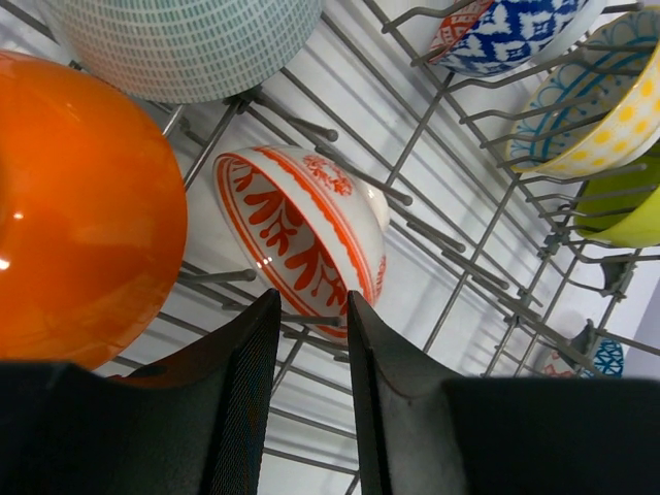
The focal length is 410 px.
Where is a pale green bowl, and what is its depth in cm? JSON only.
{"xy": [186, 41], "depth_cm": 13.0}
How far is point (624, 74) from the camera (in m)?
0.275
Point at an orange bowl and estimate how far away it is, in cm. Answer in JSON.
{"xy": [83, 206], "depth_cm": 11.1}
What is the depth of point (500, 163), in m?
0.313
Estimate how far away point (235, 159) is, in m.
0.187
